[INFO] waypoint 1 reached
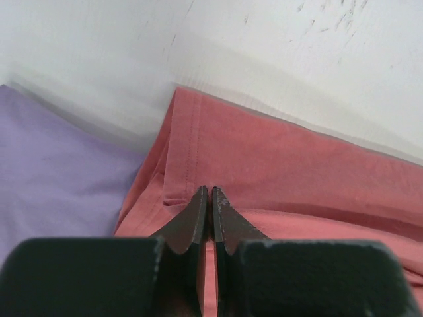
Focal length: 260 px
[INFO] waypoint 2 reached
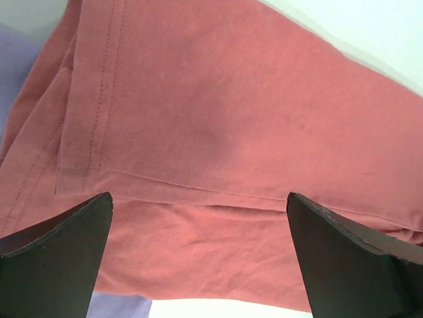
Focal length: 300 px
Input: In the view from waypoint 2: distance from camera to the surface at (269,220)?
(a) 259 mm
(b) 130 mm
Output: (a)
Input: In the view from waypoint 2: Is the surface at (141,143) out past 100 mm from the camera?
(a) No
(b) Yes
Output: (b)
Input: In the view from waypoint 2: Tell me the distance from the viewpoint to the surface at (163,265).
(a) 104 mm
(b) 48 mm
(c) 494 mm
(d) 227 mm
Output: (d)
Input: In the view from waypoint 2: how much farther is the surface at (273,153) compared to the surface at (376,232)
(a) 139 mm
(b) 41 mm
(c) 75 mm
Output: (a)
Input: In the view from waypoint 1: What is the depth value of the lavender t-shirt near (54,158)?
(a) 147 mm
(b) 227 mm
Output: (b)
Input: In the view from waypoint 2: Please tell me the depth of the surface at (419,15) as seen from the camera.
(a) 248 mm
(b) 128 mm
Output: (a)
